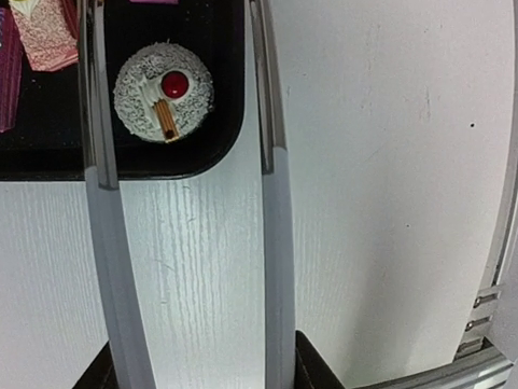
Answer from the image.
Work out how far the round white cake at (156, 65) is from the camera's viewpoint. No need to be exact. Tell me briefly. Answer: About 18 centimeters.
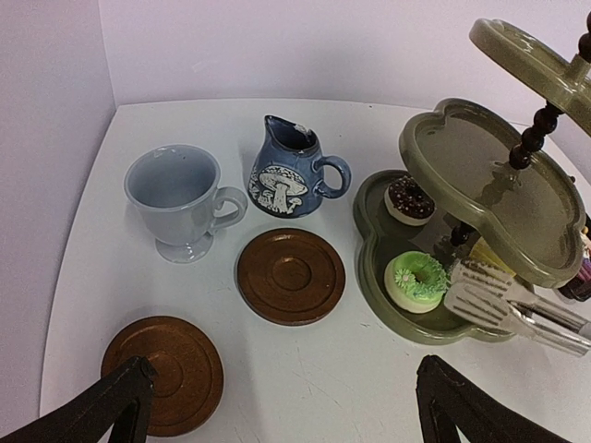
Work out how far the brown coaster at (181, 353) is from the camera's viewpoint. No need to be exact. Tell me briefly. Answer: About 25 centimeters.
